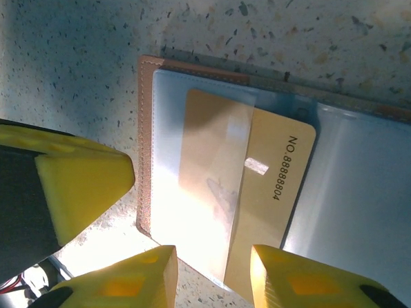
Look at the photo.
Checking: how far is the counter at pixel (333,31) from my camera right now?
8.3 cm
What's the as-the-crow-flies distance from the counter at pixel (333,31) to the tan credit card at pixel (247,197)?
6.7 cm
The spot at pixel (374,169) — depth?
8.6 cm
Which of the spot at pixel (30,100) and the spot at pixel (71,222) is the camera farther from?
the spot at pixel (30,100)
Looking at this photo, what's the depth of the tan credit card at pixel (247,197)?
11.2 cm
